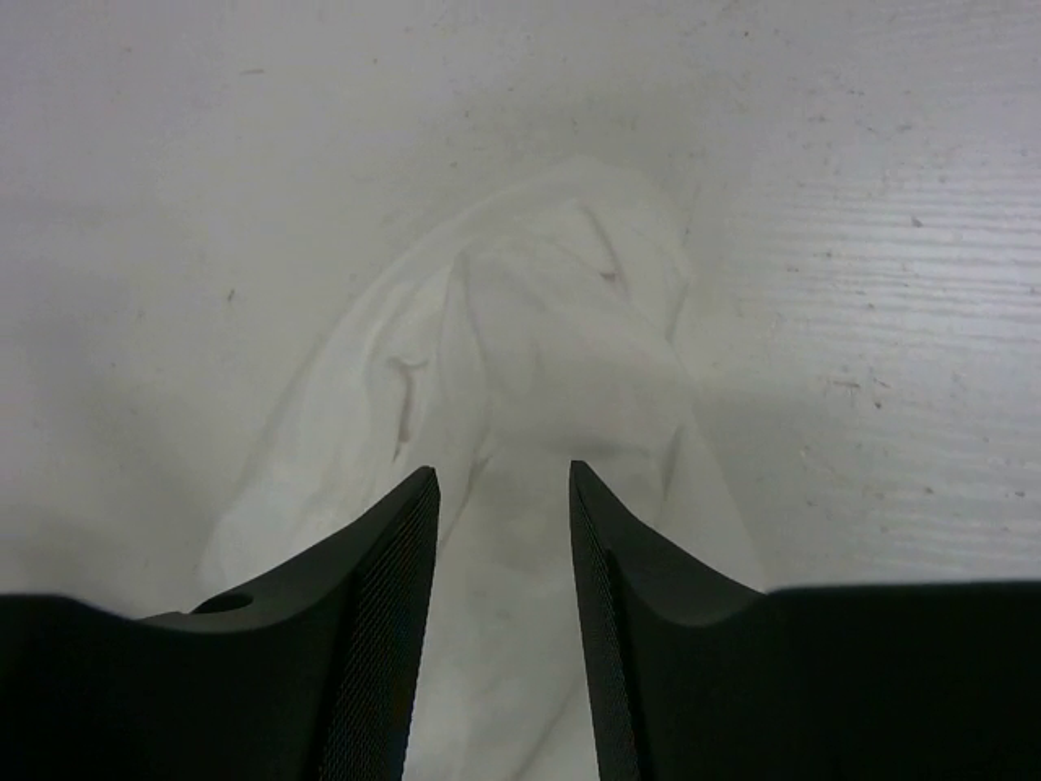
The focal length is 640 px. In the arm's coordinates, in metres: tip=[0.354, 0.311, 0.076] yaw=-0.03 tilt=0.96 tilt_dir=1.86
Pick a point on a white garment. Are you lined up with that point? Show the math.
White garment: at (508, 353)
Where the gripper would land if it went straight down: (580, 460)
Error right in the picture ≈ -0.023 m
Error up in the picture ≈ 0.034 m
Picture right, in the arm's axes = (cos(yaw), sin(yaw)) = (cos(-0.03), sin(-0.03)) = (1.000, -0.030)
Picture up, in the arm's axes = (-sin(yaw), cos(yaw)) = (0.030, 1.000)
Move = error right × picture right + error up × picture up = -0.023 × (1.000, -0.030) + 0.034 × (0.030, 1.000) = (-0.022, 0.035) m
Target = tip + move = (0.354, 0.311) + (-0.022, 0.035) = (0.332, 0.346) m
Length of the move = √((-0.022)² + 0.035²) = 0.041 m
Lined up (within 0.02 m)? 0.041 ≥ 0.02, so no
